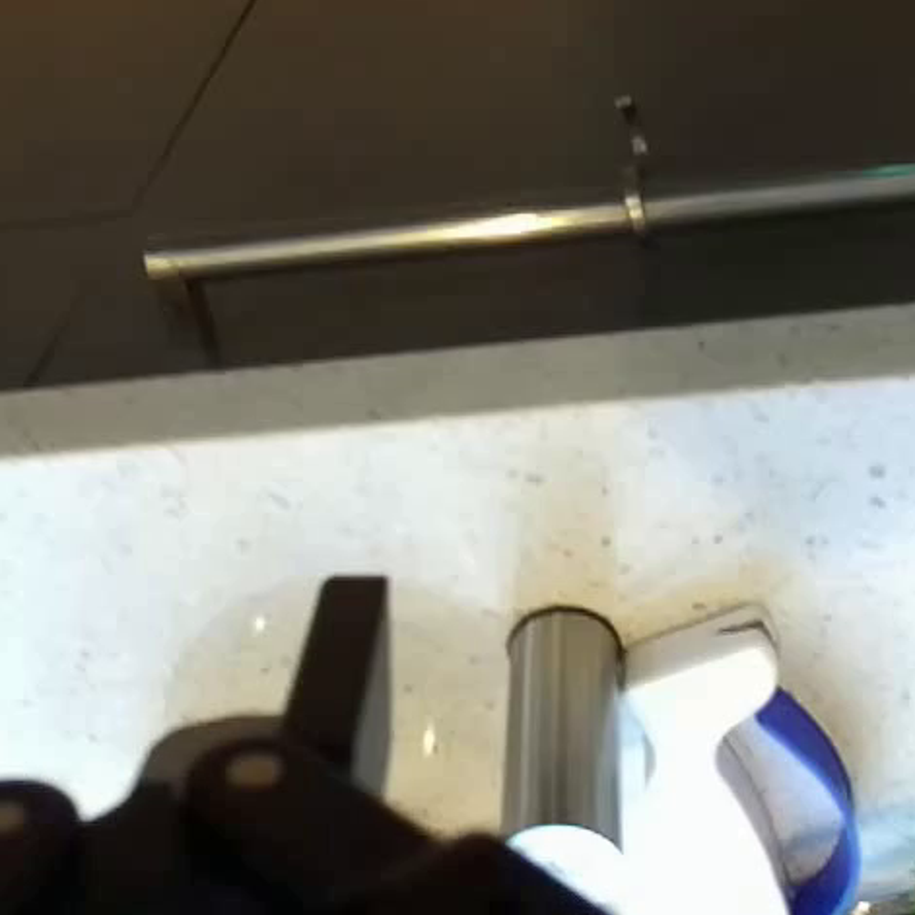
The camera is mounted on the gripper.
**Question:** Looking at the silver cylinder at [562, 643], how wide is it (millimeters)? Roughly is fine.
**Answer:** about 29 mm

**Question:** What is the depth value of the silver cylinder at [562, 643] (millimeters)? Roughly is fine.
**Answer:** about 402 mm

